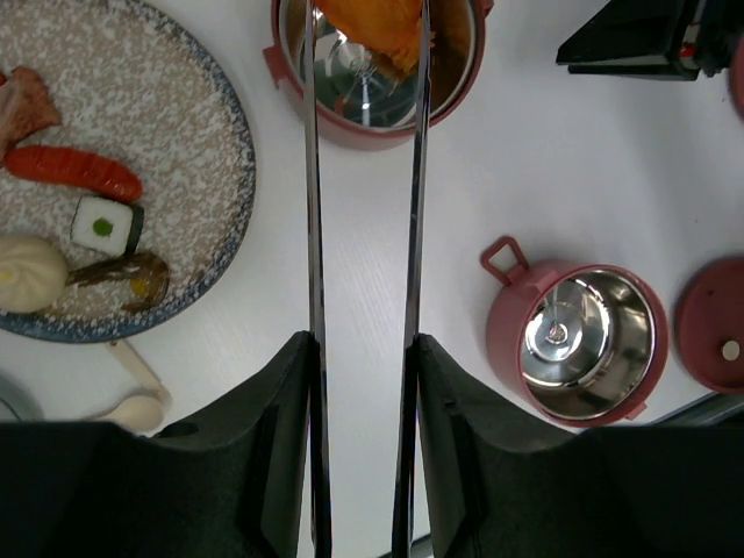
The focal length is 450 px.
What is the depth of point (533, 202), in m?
0.430
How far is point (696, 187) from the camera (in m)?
0.457
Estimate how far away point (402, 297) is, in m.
0.422
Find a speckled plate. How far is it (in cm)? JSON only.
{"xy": [145, 99], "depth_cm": 35.9}
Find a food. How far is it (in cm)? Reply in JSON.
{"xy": [31, 266], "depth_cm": 33.2}
